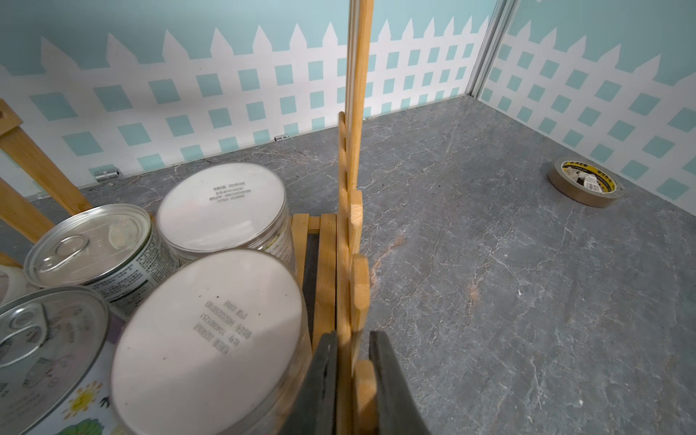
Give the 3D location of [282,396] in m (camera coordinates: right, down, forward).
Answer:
(-0.030, 0.075, 0.105)

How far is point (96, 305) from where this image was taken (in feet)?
0.437

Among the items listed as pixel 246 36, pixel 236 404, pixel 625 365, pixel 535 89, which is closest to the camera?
pixel 236 404

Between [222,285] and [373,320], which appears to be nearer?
[222,285]

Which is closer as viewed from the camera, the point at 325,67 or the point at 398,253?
the point at 398,253

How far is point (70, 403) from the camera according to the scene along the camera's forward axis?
10.6cm

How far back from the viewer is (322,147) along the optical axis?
442 millimetres

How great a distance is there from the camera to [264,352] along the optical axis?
0.108 metres

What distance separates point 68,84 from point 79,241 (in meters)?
0.259

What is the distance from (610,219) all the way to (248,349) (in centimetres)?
51.5

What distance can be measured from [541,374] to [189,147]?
54.8cm

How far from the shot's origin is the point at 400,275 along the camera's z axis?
0.281m

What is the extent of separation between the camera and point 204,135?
41.7cm

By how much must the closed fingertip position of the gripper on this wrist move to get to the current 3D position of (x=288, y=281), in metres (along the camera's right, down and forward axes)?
(-0.034, -0.015, 0.037)

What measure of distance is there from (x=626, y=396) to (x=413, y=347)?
0.190 meters

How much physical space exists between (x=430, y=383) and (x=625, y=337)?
220mm

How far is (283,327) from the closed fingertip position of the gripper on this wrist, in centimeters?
3.9

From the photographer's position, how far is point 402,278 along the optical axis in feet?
0.913

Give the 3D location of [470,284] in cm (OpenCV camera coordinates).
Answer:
(13.7, 7.9, 28.0)

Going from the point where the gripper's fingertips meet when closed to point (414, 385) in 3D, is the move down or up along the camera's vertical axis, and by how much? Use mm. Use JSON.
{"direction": "down", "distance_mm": 92}

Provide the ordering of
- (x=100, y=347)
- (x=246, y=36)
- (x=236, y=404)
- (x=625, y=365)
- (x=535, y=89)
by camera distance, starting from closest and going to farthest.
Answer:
(x=236, y=404)
(x=100, y=347)
(x=625, y=365)
(x=246, y=36)
(x=535, y=89)

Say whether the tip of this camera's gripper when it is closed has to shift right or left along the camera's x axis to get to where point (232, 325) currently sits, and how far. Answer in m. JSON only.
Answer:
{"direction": "left", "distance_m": 0.056}

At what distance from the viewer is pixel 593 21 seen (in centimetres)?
47.0

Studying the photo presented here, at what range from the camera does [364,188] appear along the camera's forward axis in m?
0.379

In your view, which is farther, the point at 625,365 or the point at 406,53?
the point at 406,53

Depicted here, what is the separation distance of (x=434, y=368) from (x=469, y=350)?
4.1cm

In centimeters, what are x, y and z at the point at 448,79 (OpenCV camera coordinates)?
(25.7, -32.7, 64.7)
